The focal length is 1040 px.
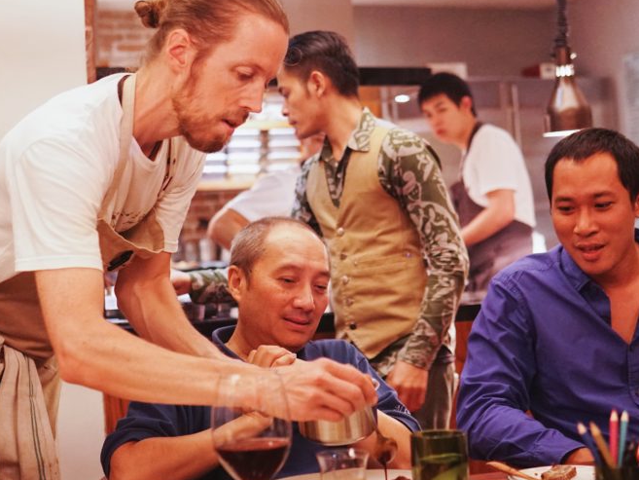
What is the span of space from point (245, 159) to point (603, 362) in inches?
204

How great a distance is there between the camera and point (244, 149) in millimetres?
7108

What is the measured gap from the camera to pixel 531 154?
26.6ft

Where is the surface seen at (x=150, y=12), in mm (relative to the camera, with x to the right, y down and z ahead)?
(-317, -426, 1944)

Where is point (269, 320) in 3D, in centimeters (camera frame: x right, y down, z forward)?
(-10, 16, 211)

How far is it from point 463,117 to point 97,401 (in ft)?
9.38

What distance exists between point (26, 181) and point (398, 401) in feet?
2.79

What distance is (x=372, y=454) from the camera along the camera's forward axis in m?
1.85

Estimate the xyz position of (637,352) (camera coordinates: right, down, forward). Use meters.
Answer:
(0.66, 0.23, 2.16)

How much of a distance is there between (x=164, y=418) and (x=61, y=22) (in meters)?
1.37

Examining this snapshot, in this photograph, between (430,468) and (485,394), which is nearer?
(430,468)

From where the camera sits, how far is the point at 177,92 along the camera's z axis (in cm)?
184

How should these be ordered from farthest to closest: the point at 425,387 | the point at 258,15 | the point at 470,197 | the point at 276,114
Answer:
the point at 276,114 → the point at 470,197 → the point at 425,387 → the point at 258,15

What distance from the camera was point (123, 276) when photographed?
2.19 metres

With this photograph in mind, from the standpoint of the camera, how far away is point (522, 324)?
2195mm

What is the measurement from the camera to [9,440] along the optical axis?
208 centimetres

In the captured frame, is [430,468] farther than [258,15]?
No

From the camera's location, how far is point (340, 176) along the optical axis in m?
2.92

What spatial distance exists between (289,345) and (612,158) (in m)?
0.78

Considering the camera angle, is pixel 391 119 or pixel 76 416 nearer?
pixel 76 416

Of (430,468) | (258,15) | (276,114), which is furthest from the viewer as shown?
(276,114)

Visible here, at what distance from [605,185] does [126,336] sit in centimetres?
113

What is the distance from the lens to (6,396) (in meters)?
2.06
